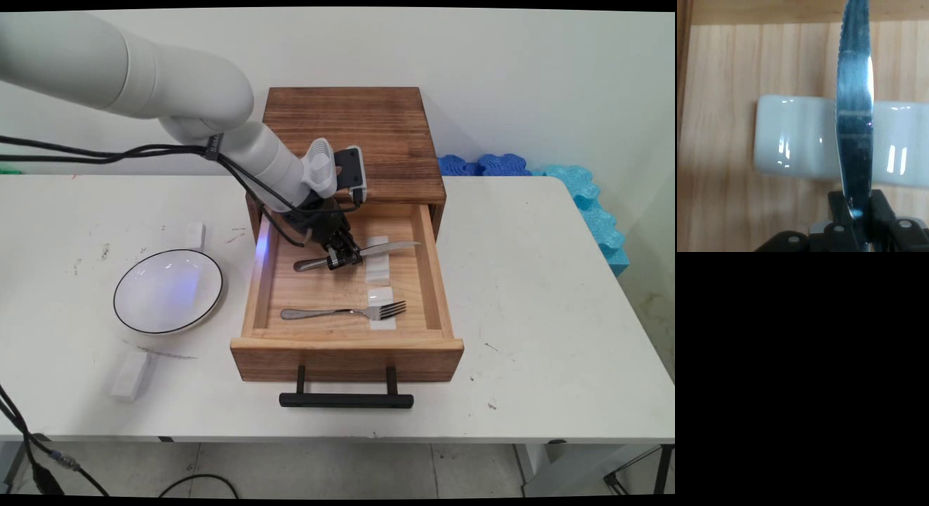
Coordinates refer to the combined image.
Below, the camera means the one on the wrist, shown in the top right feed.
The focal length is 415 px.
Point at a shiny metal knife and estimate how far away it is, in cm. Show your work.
Location: (855, 116)
Edges: (836, 109), (872, 109)
Span in pixels = 872 - 836 = 36 px
Actual span ≈ 1.5 cm
Depth = focal length × actual span / span in pixels = 415 × 1.5 / 36 = 17.3 cm
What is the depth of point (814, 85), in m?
0.239
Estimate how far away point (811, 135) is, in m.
0.217
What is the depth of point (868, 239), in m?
0.183
